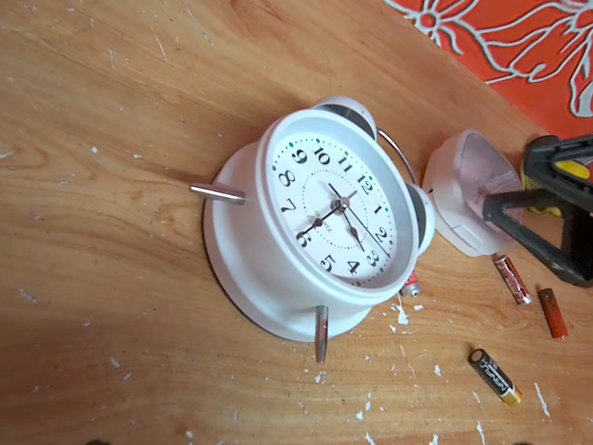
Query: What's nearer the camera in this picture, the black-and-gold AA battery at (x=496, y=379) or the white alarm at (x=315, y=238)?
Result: The white alarm
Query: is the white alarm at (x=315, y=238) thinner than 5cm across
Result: No
